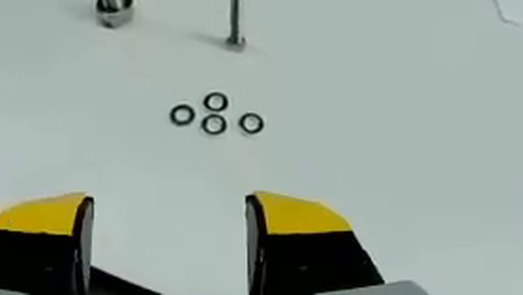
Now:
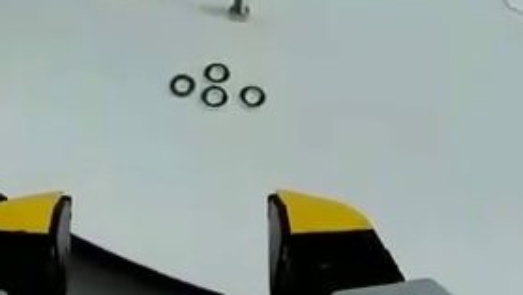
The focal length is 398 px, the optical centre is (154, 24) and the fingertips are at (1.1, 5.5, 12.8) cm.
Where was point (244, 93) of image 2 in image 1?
[243, 121]
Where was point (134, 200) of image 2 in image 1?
[139, 226]
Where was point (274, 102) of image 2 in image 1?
[272, 127]
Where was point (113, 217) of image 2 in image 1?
[119, 243]
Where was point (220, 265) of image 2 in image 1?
[222, 287]
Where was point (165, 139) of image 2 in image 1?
[167, 168]
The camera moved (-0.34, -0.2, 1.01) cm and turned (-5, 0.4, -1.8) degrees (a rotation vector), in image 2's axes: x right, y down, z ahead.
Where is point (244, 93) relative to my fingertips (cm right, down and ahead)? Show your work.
Match in image 1: (243, 121)
Lens distortion: small
Corrected for the turn = (243, 121) rotated by (5, -0.4, 1.8) degrees = (236, 87)
Parallax in x = 236 - 244 = -8 px, too small to triangulate
Depth by eye ~ 28.3 cm
Right of the camera ~ 6.6 cm
Down from the camera ~ 5.1 cm
From the fingertips = (right, down, depth) - fingertips = (6.6, 5.1, 28.3) - (1.1, 5.5, 12.8) = (5.5, -0.4, 15.5) cm
Between the fingers? no
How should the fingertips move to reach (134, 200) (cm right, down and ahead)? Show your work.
Match in image 1: (139, 226)
Lens distortion: too large to triangulate
Depth by eye ~ 24.0 cm
Right of the camera ~ -1.3 cm
Down from the camera ~ 11.4 cm
From the fingertips = (right, down, depth) - fingertips = (-1.3, 11.4, 24.0) - (1.1, 5.5, 12.8) = (-2.4, 5.9, 11.2) cm
Between the fingers? no
